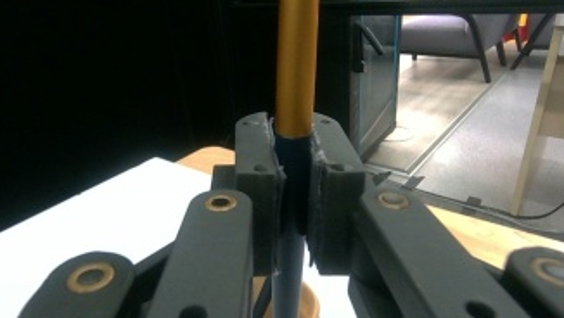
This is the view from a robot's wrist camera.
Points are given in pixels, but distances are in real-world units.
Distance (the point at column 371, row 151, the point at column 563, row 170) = 0.8m
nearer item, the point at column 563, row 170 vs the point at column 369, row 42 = the point at column 369, row 42
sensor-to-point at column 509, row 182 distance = 1.7m
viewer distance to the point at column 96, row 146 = 1.1m
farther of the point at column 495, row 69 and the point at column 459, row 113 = the point at column 495, row 69
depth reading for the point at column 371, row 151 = 2.0m
